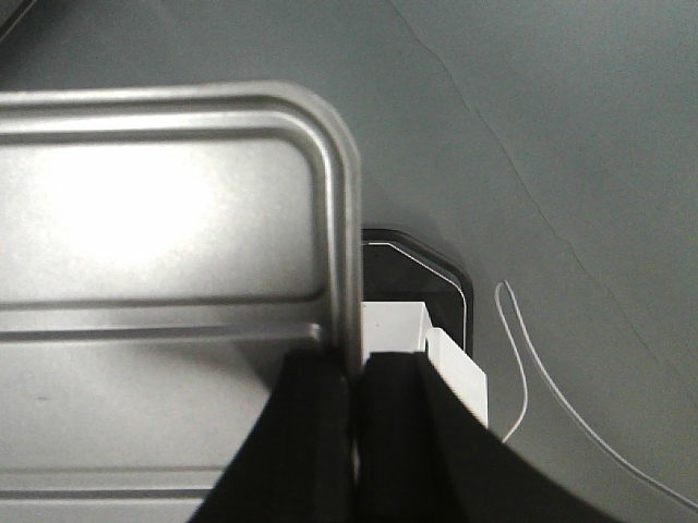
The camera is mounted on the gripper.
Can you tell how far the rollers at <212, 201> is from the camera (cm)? No rollers visible.
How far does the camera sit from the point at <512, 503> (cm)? 6.3 cm.
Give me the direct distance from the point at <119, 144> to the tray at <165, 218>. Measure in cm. 1.7 cm.
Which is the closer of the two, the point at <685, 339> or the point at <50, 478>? The point at <50, 478>.
